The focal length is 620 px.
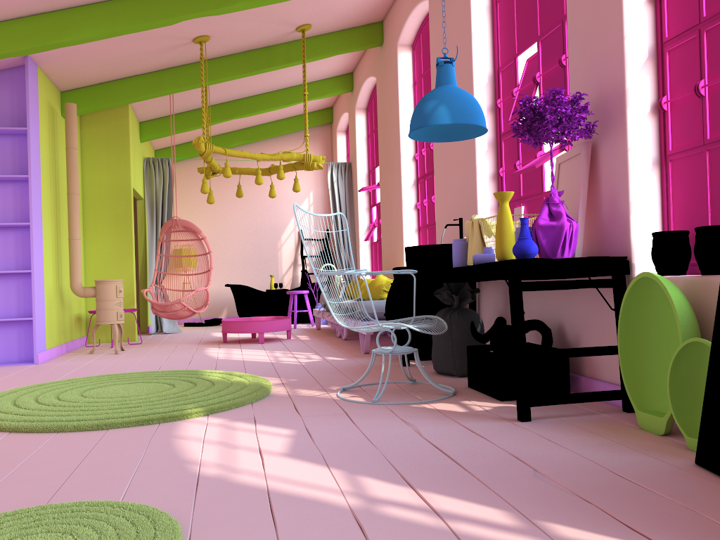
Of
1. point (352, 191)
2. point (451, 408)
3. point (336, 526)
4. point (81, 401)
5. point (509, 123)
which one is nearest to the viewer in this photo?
point (336, 526)

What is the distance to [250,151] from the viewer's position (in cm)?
1200

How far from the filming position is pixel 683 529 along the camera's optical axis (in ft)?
5.79

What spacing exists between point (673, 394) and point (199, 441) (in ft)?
6.94

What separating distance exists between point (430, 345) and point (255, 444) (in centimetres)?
284

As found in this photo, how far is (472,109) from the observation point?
3.97 meters

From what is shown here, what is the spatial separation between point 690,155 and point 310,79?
7594 millimetres

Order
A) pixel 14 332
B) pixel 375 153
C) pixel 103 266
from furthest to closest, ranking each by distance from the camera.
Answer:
pixel 375 153
pixel 103 266
pixel 14 332

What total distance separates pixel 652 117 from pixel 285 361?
3.70 metres

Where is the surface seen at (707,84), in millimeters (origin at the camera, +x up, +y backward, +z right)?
(938, -3028, 1689)

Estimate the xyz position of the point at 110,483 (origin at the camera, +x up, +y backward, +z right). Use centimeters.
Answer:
(-77, -234, -94)

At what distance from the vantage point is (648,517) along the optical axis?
1.85 meters

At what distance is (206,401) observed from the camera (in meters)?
3.65

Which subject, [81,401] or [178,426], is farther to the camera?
[81,401]

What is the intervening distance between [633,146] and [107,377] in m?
3.95

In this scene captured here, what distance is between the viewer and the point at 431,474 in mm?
2338

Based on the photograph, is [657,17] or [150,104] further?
[150,104]

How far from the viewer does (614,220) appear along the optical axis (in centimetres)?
343

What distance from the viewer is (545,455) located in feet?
8.27

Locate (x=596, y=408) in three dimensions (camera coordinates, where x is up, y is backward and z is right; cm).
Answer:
(-71, -337, 128)

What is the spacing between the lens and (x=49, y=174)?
681cm

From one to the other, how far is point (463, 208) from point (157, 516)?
4.23m
